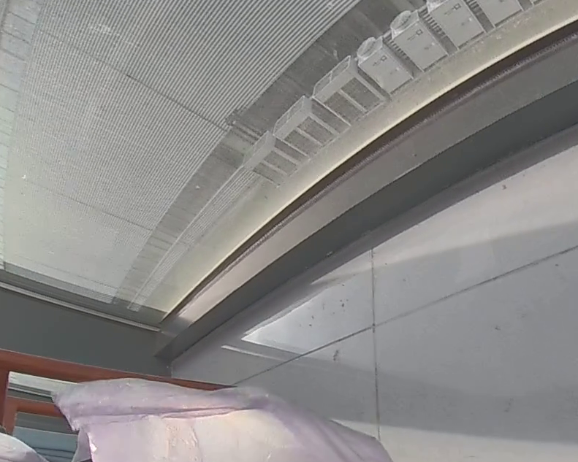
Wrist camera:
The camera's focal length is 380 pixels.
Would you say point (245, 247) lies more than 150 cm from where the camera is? Nope.
